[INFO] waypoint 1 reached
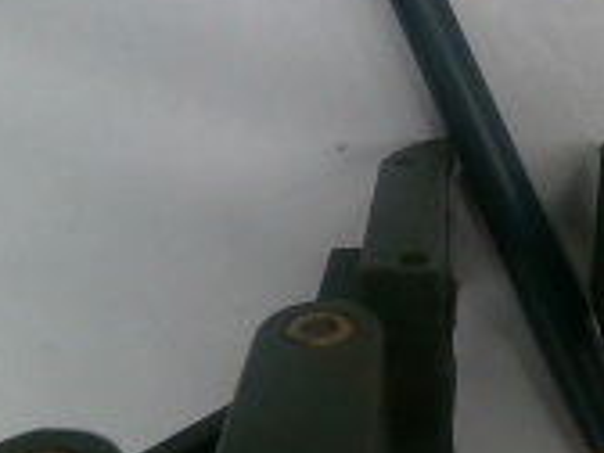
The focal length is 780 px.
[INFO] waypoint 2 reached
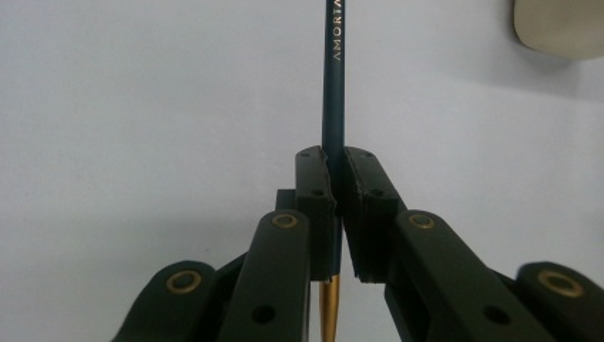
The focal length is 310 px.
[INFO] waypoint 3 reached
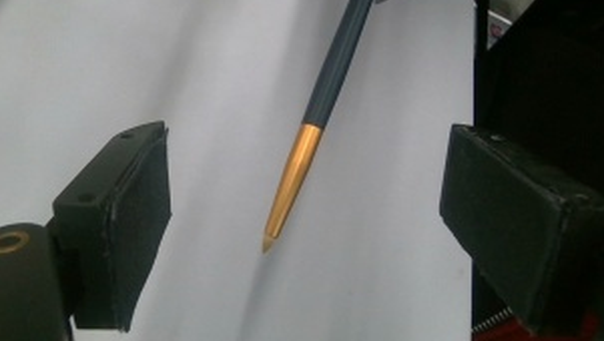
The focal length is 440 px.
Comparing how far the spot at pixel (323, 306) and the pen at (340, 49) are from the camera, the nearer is the pen at (340, 49).
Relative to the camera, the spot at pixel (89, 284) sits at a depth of 69 millimetres.
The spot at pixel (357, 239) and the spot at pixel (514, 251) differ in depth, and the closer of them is the spot at pixel (514, 251).
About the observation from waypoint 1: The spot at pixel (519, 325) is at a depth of 108 millimetres.
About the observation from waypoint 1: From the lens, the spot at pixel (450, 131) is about 103 millimetres away.
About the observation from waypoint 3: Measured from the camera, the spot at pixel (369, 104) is 248 millimetres away.
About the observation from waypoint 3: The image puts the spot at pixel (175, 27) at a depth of 211 millimetres.
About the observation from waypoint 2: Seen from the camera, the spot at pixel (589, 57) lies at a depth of 222 millimetres.
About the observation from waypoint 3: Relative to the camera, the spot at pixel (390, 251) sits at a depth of 226 millimetres.
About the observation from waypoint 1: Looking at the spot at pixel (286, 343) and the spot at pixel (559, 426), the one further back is the spot at pixel (559, 426).
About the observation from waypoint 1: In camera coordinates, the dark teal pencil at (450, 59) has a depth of 99 millimetres.
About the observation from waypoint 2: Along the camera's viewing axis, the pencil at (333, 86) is 105 millimetres out.
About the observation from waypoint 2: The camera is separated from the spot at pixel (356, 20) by 195 millimetres.
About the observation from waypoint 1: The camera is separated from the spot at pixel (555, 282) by 103 millimetres.
